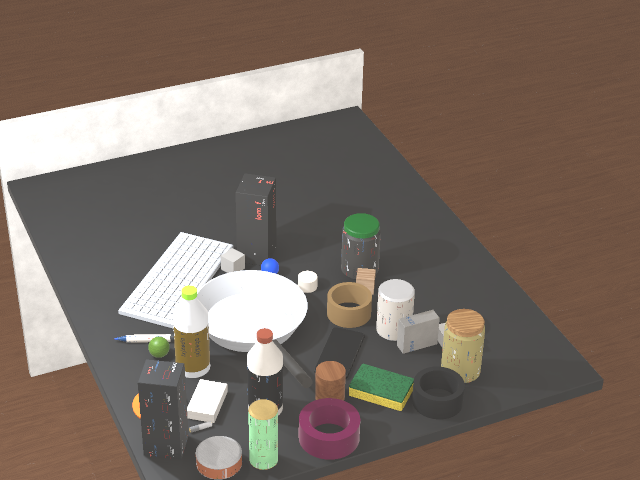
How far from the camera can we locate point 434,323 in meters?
2.775

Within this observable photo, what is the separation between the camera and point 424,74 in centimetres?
498.1

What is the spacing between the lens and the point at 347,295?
290.8 centimetres

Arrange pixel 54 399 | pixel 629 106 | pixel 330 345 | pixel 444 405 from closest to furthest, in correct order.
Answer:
pixel 444 405
pixel 330 345
pixel 54 399
pixel 629 106

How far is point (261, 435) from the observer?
8.083ft

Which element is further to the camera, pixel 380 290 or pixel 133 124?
pixel 133 124

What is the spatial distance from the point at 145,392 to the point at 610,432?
1.509m

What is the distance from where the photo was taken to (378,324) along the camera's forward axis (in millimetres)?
2819

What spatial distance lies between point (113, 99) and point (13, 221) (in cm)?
39.1

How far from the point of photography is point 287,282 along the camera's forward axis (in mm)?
2906

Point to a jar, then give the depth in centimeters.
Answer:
[360,244], 291.8 centimeters

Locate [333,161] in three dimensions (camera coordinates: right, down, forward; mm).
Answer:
(33, -193, 3362)

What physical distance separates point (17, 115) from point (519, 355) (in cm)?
249.0

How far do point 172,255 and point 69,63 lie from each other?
218.3cm

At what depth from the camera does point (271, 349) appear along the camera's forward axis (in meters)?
2.550

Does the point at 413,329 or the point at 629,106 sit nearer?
the point at 413,329

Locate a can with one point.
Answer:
[218,457]

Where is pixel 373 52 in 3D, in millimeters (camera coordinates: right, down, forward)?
(200, -701, 5109)

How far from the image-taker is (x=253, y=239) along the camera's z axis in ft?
9.777
